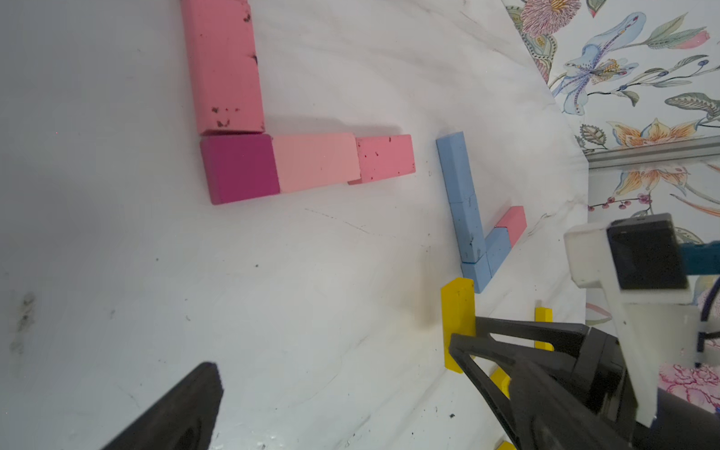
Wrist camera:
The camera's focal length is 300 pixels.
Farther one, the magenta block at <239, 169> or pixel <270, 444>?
pixel <270, 444>

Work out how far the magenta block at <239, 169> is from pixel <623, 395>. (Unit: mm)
around 219 mm

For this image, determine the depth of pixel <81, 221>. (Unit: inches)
around 4.8 in

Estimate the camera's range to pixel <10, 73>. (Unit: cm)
around 10.8 cm

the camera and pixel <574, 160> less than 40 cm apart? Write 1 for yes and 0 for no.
0

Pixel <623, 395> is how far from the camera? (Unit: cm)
around 15.5 cm

